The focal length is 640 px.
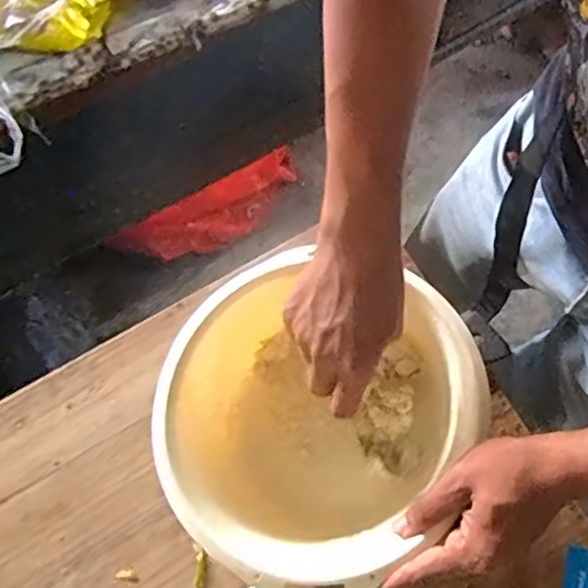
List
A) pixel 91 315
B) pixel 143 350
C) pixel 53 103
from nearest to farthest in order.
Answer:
pixel 143 350, pixel 53 103, pixel 91 315

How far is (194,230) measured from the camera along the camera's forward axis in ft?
4.865

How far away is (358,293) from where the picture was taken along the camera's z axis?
0.451m

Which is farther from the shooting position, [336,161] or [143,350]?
[143,350]

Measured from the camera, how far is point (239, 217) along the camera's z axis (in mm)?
1507

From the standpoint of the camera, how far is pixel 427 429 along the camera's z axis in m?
0.551

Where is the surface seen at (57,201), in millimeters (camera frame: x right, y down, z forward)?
(-386, -159, 1178)

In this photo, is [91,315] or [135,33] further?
[91,315]

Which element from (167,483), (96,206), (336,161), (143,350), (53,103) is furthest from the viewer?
(96,206)

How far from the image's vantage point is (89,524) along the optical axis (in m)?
0.614

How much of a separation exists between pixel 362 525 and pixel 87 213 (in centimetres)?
86.6

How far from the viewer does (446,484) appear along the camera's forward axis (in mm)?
440

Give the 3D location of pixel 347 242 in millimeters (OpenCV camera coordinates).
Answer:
(39, -36, 445)

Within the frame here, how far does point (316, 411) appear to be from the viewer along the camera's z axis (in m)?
0.589

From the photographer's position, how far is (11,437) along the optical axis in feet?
2.131

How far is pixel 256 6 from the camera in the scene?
79.3cm

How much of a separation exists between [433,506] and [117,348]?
35.1 cm

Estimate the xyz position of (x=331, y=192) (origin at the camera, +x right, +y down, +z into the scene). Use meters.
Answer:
(0.028, -0.070, 0.444)

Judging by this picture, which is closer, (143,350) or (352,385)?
(352,385)

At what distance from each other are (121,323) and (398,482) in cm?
104.6

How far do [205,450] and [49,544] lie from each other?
0.166 m

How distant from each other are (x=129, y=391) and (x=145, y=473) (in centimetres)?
7.8

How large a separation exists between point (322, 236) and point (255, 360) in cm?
18.3
